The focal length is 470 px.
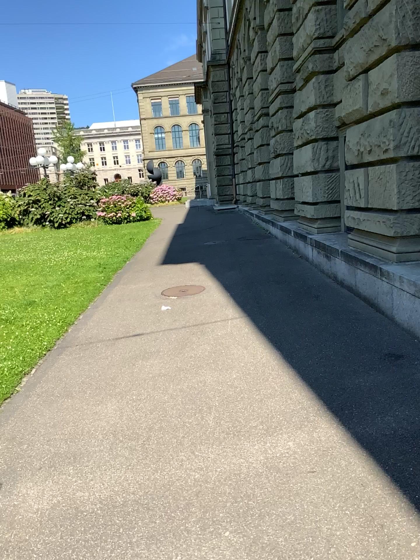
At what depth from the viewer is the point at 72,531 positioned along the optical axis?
221 cm

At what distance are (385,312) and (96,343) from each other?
3015mm

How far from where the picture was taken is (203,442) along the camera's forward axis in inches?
114

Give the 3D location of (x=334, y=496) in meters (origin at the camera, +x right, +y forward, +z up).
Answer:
(0.61, 2.25, -1.08)

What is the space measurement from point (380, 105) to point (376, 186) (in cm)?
81

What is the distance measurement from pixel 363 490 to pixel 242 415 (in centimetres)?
103

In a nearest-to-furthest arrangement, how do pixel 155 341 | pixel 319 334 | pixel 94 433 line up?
pixel 94 433
pixel 319 334
pixel 155 341

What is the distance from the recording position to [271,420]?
3.06 metres

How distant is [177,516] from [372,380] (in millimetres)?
1811

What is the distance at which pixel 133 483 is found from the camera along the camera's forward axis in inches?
99.8

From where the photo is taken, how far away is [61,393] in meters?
3.76

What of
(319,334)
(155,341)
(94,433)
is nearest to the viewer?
(94,433)

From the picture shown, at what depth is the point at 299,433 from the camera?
286 centimetres

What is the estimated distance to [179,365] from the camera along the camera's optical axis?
13.6ft

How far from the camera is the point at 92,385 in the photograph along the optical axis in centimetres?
389

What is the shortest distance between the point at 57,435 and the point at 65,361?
1433 mm

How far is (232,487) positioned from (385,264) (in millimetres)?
3244

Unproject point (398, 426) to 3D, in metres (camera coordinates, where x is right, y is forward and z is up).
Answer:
(1.12, 2.77, -0.91)

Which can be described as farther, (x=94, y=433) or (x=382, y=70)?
(x=382, y=70)

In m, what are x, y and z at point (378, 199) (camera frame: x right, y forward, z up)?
(1.78, 4.91, 0.79)

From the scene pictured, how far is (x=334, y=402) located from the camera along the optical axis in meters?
3.16

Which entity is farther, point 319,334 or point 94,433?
point 319,334
